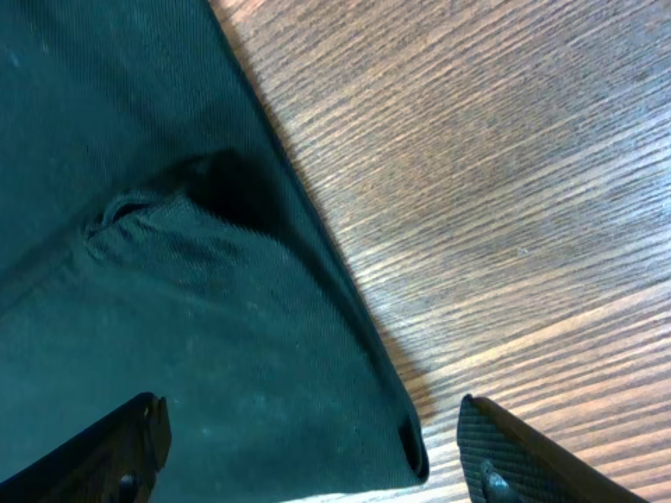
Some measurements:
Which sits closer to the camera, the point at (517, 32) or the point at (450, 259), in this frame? The point at (517, 32).
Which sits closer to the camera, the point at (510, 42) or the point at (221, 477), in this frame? The point at (510, 42).
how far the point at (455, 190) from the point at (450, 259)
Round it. 2 cm.
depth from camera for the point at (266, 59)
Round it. 12 cm.
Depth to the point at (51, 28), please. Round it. 12 cm.
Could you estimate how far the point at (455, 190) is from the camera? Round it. 13 cm.
